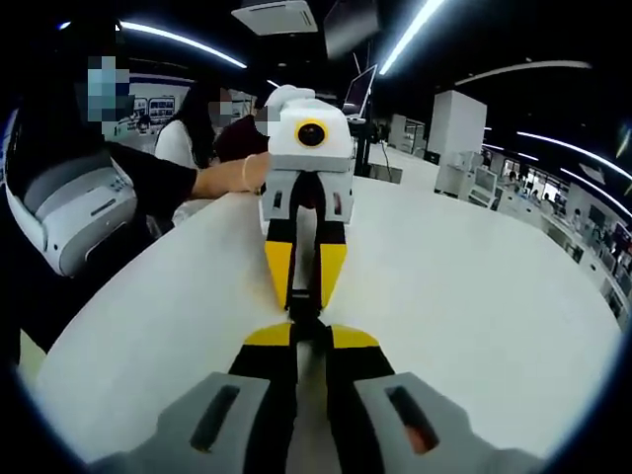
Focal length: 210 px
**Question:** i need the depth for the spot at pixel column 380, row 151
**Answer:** 1.944 metres

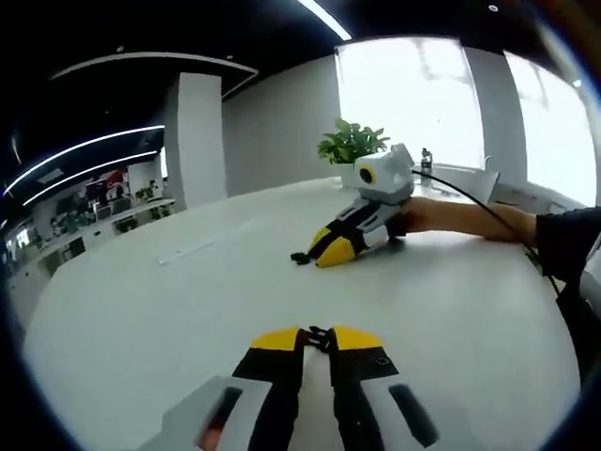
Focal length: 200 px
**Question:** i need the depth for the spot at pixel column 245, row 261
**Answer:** 0.281 metres

